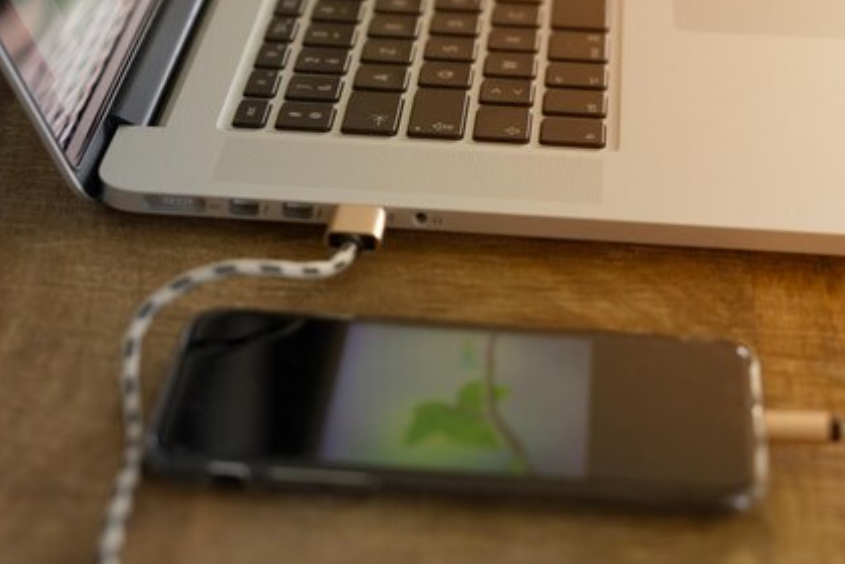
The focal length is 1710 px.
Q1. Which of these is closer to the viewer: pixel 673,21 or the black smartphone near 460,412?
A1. the black smartphone near 460,412

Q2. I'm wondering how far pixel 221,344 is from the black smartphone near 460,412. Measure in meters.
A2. 0.065 m

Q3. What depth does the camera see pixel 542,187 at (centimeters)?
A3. 46.9 cm

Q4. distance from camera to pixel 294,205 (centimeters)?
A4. 46.7 cm

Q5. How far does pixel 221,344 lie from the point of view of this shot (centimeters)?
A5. 43.9 cm

